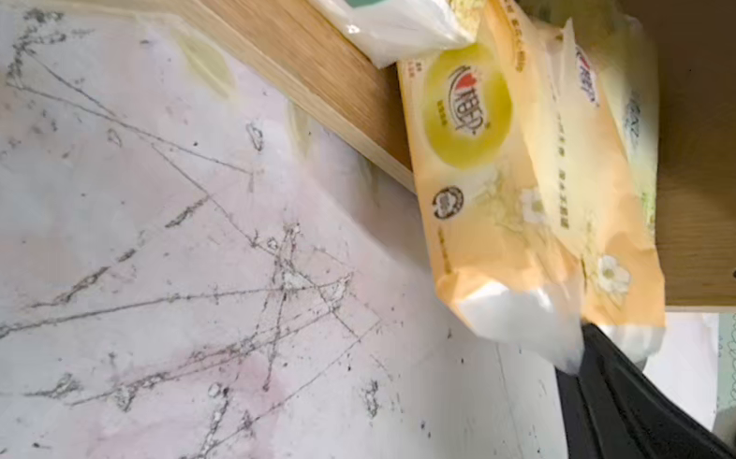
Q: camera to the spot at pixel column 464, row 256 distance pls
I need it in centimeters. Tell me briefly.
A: Roughly 20 cm from the viewpoint.
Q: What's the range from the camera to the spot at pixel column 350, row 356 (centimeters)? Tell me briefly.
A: About 25 cm from the camera.
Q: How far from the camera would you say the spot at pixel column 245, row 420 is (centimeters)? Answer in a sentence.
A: The camera is 21 cm from the spot at pixel column 245, row 420.
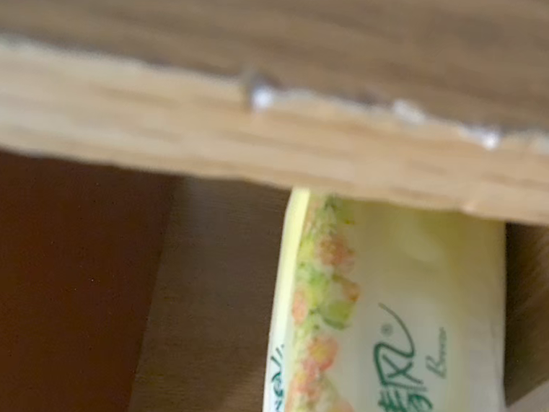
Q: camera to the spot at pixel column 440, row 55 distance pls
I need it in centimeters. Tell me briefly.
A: Roughly 5 cm from the viewpoint.
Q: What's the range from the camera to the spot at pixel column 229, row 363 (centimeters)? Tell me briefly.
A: About 35 cm from the camera.
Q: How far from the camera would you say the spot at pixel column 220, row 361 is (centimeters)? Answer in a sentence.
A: The camera is 35 cm from the spot at pixel column 220, row 361.
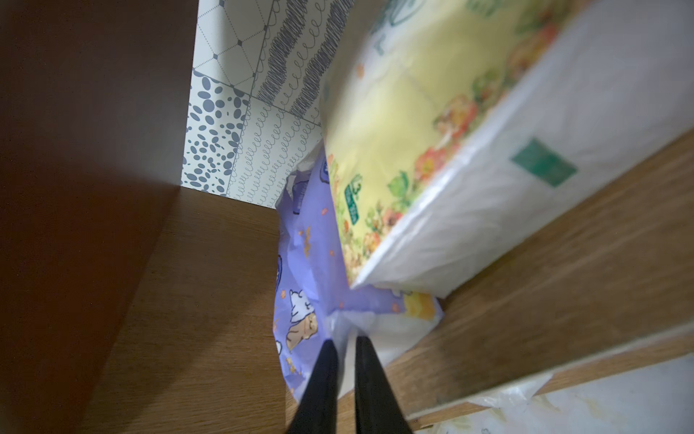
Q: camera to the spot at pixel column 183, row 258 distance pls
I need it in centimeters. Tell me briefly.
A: Roughly 26 cm from the viewpoint.
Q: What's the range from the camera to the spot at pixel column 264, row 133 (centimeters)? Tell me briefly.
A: About 47 cm from the camera.
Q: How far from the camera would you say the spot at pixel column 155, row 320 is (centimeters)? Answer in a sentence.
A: The camera is 21 cm from the spot at pixel column 155, row 320.
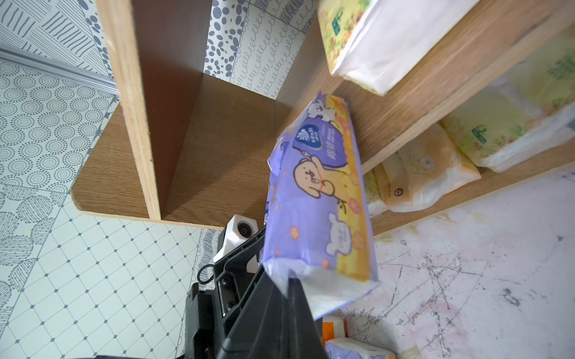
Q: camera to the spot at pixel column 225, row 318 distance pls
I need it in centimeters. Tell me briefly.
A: Roughly 13 cm from the viewpoint.
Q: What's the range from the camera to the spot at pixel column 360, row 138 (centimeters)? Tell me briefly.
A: About 16 cm from the camera.
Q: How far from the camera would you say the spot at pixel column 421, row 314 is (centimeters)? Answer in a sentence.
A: The camera is 25 cm from the spot at pixel column 421, row 314.
